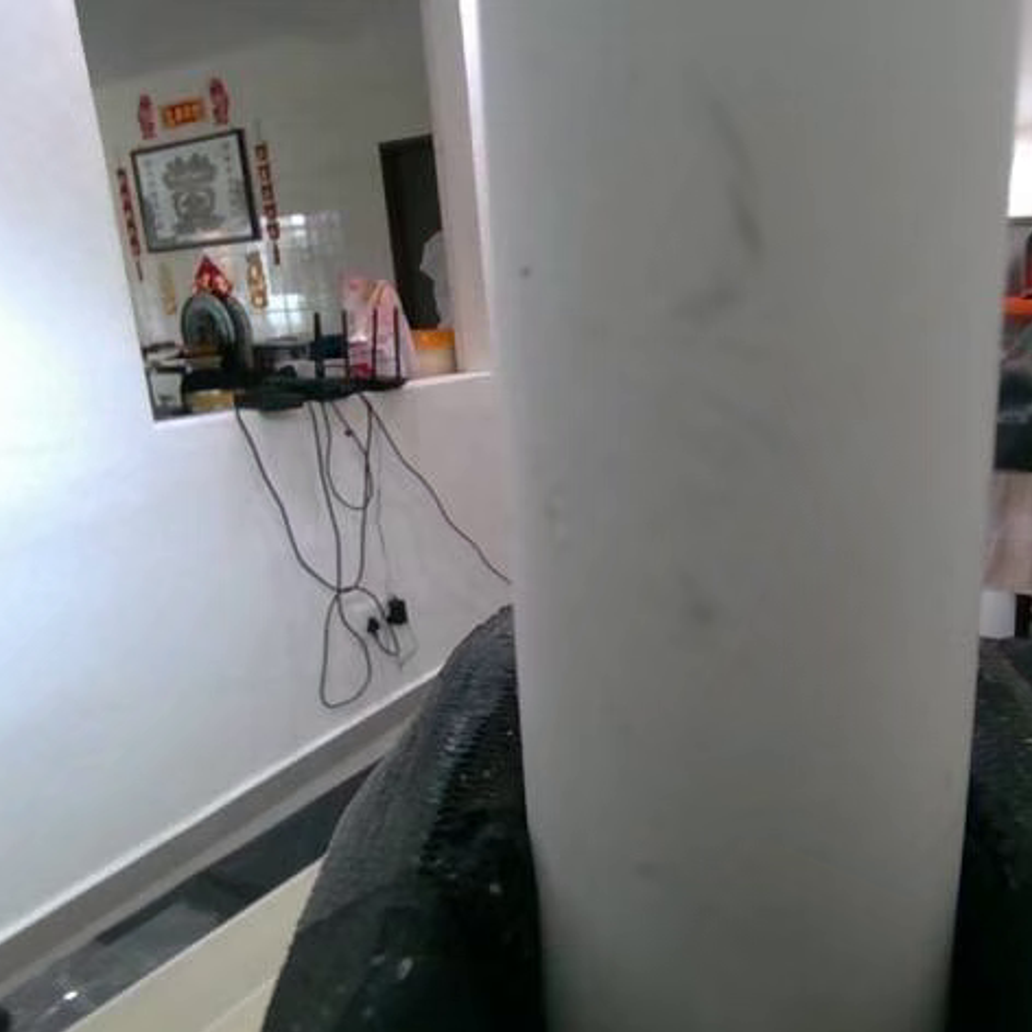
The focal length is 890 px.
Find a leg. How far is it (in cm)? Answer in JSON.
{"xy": [748, 547], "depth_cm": 5.8}
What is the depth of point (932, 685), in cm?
5.8
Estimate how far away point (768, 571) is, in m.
0.06
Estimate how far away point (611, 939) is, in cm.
5.9
